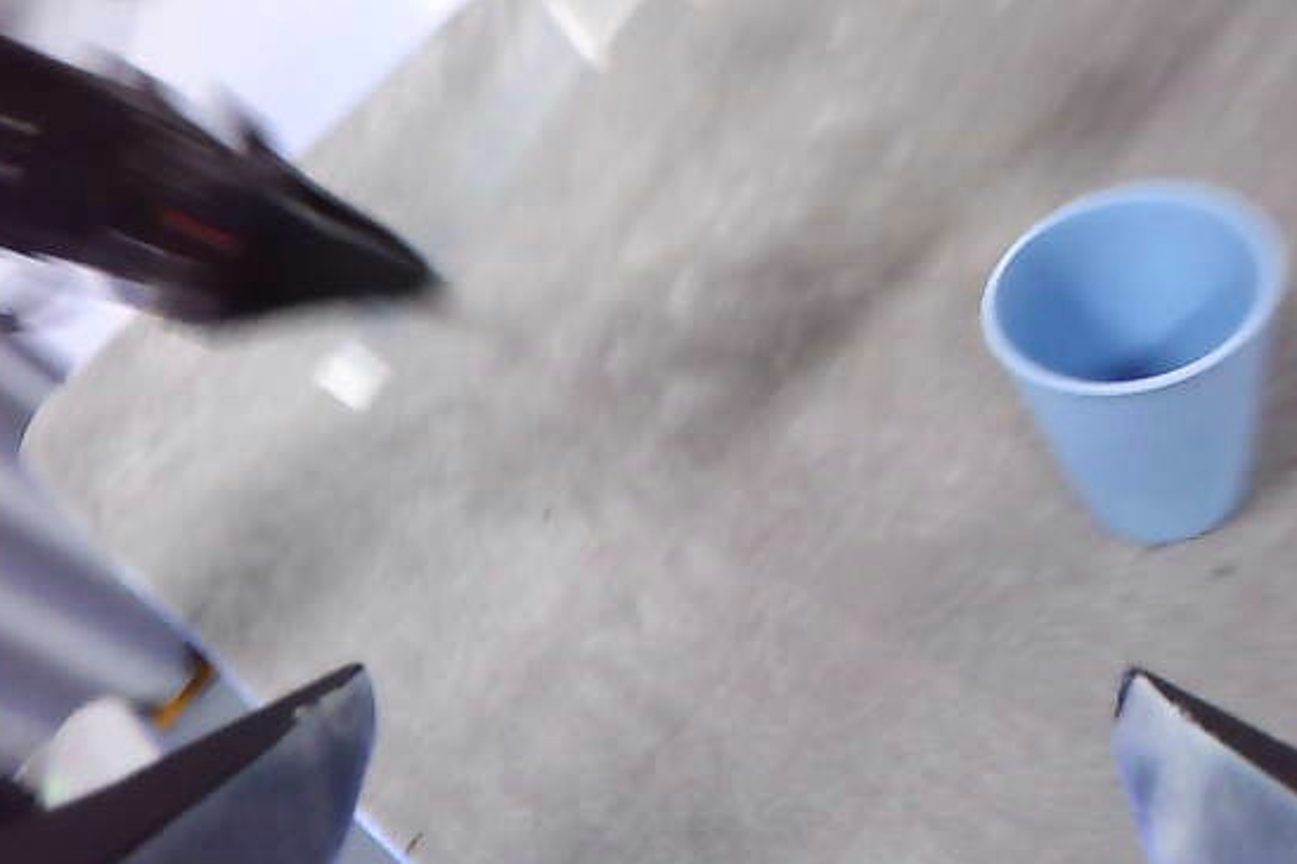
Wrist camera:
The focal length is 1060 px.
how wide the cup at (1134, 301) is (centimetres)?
around 8.3 cm
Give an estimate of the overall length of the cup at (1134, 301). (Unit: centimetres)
around 11.6 cm
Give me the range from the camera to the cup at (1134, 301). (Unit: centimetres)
around 36.6 cm
